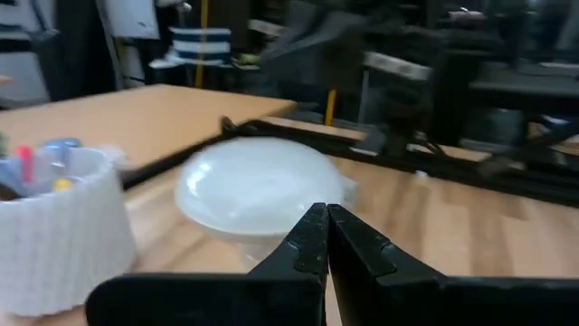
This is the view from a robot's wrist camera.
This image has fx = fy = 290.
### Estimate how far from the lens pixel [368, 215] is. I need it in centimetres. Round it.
Looks like 41 centimetres.

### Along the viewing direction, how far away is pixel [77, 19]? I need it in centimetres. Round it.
It's 277 centimetres away.

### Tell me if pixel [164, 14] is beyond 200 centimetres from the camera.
yes

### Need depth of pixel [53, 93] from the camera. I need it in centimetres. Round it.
It's roughly 132 centimetres from the lens.

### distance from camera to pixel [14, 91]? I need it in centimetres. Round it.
Somewhere near 220 centimetres.

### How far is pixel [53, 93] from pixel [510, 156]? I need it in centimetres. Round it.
Around 169 centimetres.

